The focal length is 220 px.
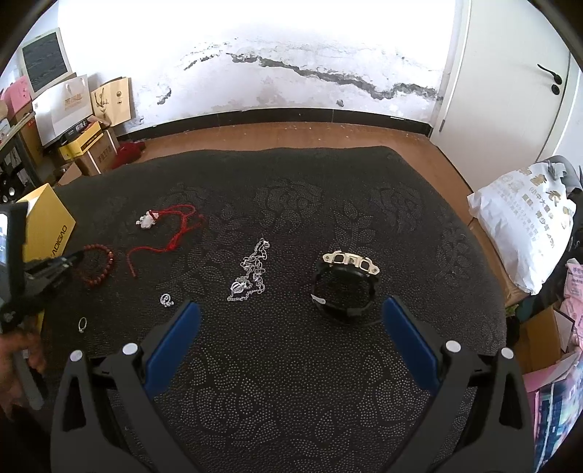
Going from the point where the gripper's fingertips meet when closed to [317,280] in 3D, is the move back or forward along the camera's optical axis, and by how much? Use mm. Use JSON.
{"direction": "forward", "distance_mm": 77}

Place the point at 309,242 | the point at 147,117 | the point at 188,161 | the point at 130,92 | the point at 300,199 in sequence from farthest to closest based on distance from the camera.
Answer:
the point at 147,117 → the point at 130,92 → the point at 188,161 → the point at 300,199 → the point at 309,242

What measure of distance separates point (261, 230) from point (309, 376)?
0.172 m

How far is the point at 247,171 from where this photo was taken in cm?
33.9

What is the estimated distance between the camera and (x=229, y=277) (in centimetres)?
23.0

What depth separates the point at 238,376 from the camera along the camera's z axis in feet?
0.555

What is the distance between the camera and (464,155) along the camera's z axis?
3.491 feet

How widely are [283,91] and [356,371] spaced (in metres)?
1.504

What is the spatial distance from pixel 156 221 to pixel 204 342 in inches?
7.40

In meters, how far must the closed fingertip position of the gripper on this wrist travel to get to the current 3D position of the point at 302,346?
0.087

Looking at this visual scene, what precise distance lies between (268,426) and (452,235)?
33.2 cm

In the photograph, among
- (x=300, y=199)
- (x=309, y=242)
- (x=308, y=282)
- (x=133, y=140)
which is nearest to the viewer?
(x=308, y=282)

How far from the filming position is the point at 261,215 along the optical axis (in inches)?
11.10

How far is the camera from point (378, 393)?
158 mm

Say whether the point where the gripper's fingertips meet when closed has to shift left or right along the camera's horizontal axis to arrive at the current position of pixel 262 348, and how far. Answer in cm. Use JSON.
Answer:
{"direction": "left", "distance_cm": 2.9}

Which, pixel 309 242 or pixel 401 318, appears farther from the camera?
pixel 309 242

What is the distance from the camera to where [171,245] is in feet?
0.825

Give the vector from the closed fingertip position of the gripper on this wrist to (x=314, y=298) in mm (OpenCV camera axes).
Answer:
(18, 17, 65)

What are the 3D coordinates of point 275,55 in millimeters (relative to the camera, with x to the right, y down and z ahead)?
(-105, -1112, 1015)

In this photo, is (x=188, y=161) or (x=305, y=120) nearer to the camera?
(x=188, y=161)

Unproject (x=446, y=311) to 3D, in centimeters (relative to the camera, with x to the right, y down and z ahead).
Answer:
(17.7, 8.4, 20.3)

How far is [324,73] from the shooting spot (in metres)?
1.124

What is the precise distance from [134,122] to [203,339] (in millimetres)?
1814

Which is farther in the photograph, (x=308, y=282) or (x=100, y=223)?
(x=100, y=223)

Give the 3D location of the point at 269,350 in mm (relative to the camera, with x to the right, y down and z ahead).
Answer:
(-21, 103, 186)

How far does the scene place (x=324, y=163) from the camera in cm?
35.4

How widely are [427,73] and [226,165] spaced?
64.10 inches
